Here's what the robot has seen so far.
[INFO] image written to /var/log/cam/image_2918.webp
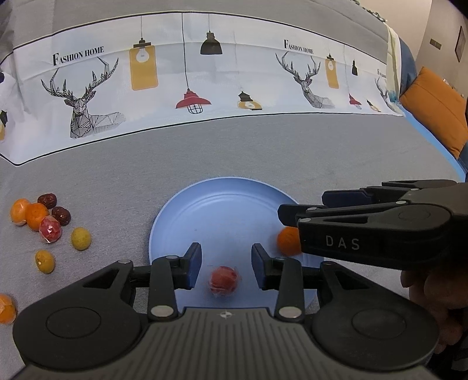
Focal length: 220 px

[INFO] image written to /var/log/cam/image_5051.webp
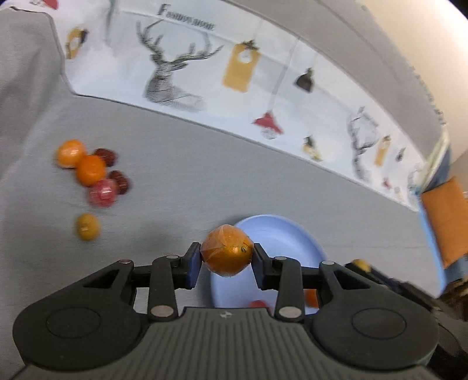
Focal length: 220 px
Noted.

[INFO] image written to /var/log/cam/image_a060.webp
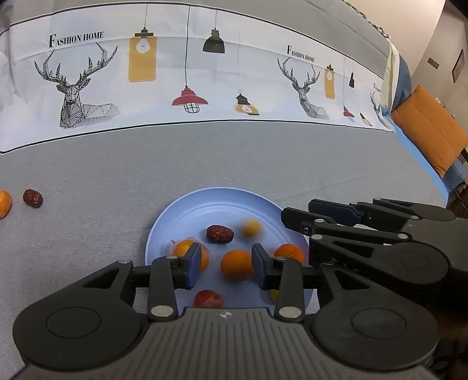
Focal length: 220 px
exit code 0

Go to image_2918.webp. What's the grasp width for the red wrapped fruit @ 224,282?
0.027 meters

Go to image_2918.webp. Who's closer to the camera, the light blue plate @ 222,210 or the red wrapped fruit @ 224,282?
the red wrapped fruit

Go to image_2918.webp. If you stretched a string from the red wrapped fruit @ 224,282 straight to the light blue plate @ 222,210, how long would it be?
0.107 meters

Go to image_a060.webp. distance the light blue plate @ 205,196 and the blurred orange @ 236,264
0.098 meters

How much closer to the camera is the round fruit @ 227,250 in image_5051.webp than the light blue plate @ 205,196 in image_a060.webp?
0.146 meters

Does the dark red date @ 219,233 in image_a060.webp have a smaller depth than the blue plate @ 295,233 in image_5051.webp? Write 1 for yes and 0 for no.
1

